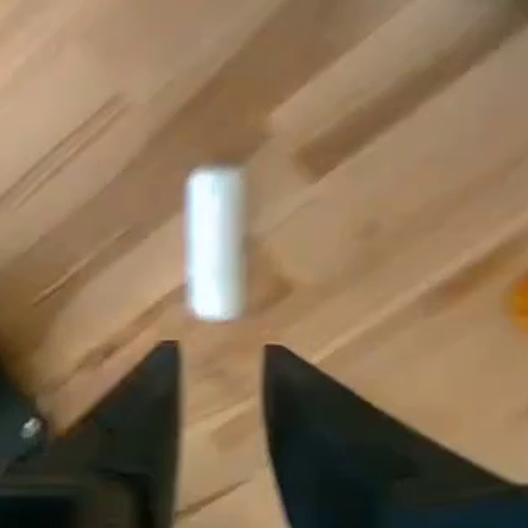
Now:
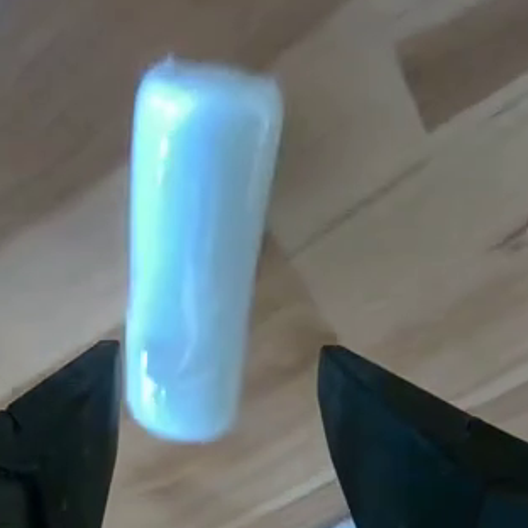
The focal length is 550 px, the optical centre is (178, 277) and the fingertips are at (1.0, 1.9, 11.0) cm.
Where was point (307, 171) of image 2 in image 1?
[262, 206]
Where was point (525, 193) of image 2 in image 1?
[363, 209]
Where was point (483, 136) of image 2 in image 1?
[336, 185]
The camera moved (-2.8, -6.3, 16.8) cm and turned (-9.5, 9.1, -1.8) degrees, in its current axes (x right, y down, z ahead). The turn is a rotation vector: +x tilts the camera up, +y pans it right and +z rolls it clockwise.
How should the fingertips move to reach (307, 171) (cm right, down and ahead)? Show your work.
Same point in image 1: (262, 206)
Lens distortion: small
Corrected for the turn = (262, 206) rotated by (9.5, -9.1, 1.8) degrees = (179, 113)
Parallax in x = 179 - 307 = -128 px
Pixels from centre = 179 - 178 = 1 px
Depth = (focal length * move right - pixels from centre * move ahead) / parallax = (550 * (-2.8) - 1 * 16.8) / (-128) = (-1540 - 16.8) / (-128) = -1556.8 / (-128) = 12.2 cm
Right of the camera = (x - centre x) * depth / focal length = (307 - 178) * 12.2 / 550 = 2.9 cm
Down from the camera = (y - centre y) * depth / focal length = (171 - 277) * 12.2 / 550 = -2.4 cm
From the fingertips = (right, down, depth) - fingertips = (2.9, -2.4, 12.2) - (1.0, 1.9, 11.0) = (1.9, -4.3, 1.2) cm
Between the fingers? no
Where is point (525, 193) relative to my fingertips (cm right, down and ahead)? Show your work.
Same point in image 1: (363, 209)
Lens distortion: small
Corrected for the turn = (363, 209) rotated by (9.5, -9.1, 1.8) degrees = (278, 123)
Parallax in x = 278 - 525 = -247 px
Pixels from centre = 278 - 178 = 100 px
Depth = (focal length * move right - pixels from centre * move ahead) / parallax = (550 * (-2.8) - 100 * 16.8) / (-247) = (-1540 - 1680) / (-247) = -3220 / (-247) = 13.0 cm
Right of the camera = (x - centre x) * depth / focal length = (525 - 178) * 13.0 / 550 = 8.2 cm
Down from the camera = (y - centre y) * depth / focal length = (193 - 277) * 13.0 / 550 = -2.0 cm
From the fingertips = (right, down, depth) - fingertips = (8.2, -2.0, 13.0) - (1.0, 1.9, 11.0) = (7.2, -3.9, 2.0) cm
Between the fingers? no
